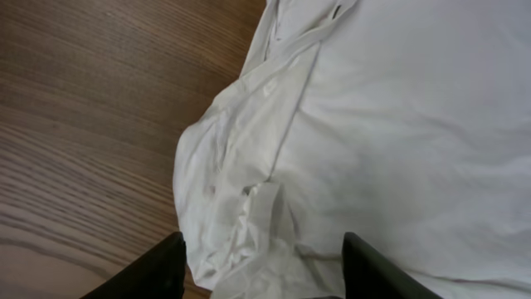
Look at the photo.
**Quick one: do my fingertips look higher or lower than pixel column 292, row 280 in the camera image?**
higher

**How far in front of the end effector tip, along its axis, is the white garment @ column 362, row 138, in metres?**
0.190

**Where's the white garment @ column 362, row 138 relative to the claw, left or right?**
right

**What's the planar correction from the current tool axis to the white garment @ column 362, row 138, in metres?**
right by 0.102, down by 0.041

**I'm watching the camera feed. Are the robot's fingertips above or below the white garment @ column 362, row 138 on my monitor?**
below

